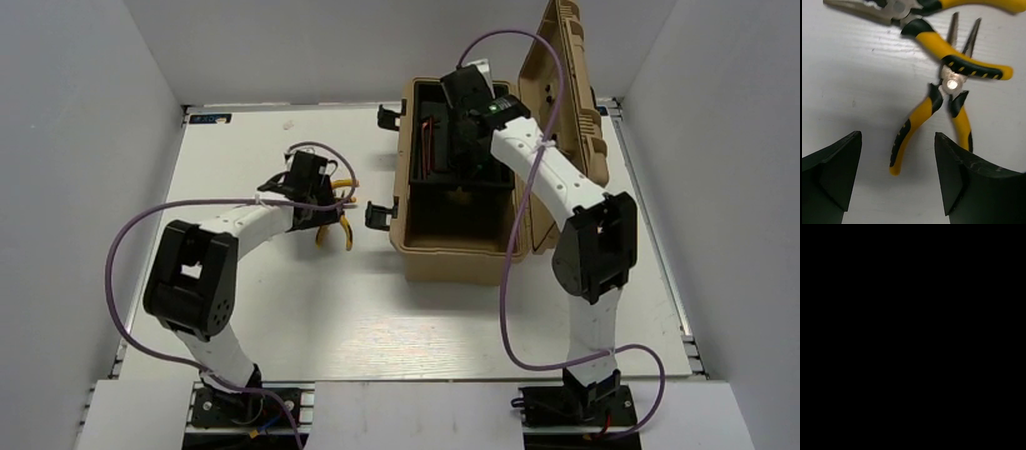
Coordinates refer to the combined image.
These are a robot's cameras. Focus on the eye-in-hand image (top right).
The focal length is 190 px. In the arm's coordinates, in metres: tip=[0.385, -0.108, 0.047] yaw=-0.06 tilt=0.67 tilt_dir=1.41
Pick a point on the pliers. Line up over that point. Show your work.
Pliers: pixel (950, 85)
Where the gripper would land: (895, 124)
Gap right in the picture ≈ 0.049 m
Gap up in the picture ≈ 0.039 m
Picture right, in the arm's axes = (cos(yaw), sin(yaw)) = (cos(-0.06), sin(-0.06)) = (0.998, -0.060)
Picture up, in the arm's axes = (-sin(yaw), cos(yaw)) = (0.060, 0.998)
Move = gap right × picture right + gap up × picture up = 0.049 × (0.998, -0.060) + 0.039 × (0.060, 0.998) = (0.051, 0.036) m
Target = tip + move = (0.385, -0.108) + (0.051, 0.036) = (0.436, -0.072) m
Distance to move = √(0.051² + 0.036²) = 0.062 m
Lined up to begin with (within 0.02 m)? 0.062 ≥ 0.02, so no
